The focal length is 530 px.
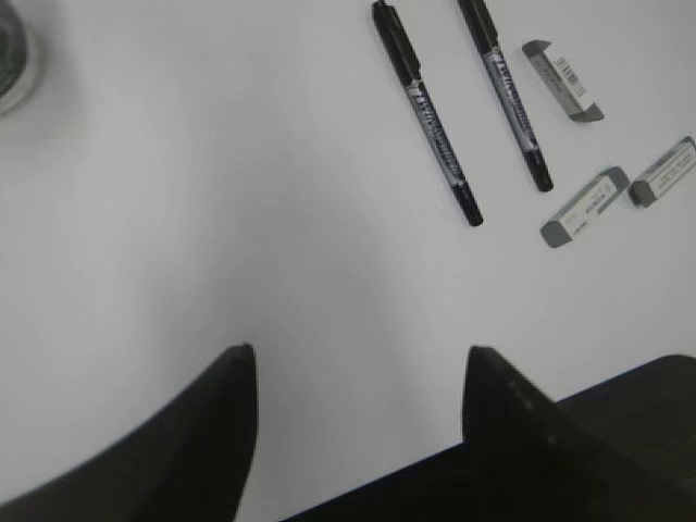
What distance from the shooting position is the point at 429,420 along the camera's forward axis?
1.029 feet

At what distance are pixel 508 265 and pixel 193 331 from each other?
18.8 centimetres

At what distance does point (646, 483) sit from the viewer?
0.069 meters

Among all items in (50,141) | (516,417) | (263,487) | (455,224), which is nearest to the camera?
(516,417)

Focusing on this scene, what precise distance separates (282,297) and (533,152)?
0.173m

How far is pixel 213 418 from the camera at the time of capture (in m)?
0.089

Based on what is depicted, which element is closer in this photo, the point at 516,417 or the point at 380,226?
the point at 516,417

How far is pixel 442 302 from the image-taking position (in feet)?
1.034

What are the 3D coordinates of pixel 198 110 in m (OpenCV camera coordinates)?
(-0.077, -0.068, 0.276)

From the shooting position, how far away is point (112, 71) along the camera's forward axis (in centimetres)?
26.5

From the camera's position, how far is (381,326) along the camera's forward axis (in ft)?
0.999

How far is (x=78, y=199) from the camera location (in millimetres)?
261

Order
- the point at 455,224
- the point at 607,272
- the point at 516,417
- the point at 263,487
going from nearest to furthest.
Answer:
the point at 516,417
the point at 263,487
the point at 455,224
the point at 607,272

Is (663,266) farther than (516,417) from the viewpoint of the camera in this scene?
Yes

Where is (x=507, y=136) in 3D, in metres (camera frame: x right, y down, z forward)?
(0.097, -0.064, 0.326)

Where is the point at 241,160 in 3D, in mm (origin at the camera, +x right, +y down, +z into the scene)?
(-56, -43, 282)

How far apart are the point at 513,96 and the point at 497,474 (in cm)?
26.4

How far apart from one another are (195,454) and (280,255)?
211 millimetres

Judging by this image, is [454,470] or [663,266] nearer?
[454,470]

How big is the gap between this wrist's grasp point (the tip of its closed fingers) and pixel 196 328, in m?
0.177

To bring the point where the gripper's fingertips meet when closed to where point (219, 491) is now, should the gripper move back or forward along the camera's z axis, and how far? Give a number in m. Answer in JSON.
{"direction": "back", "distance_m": 0.027}

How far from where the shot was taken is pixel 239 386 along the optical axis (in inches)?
4.05

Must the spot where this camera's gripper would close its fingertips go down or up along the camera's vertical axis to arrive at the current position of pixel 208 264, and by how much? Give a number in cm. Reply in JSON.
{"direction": "up", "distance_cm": 2.3}

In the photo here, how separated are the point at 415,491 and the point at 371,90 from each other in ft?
0.758

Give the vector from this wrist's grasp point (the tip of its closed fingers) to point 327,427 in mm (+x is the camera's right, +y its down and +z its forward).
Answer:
(-14, 67, 177)

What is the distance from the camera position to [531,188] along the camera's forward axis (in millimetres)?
331

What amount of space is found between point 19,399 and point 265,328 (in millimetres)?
119
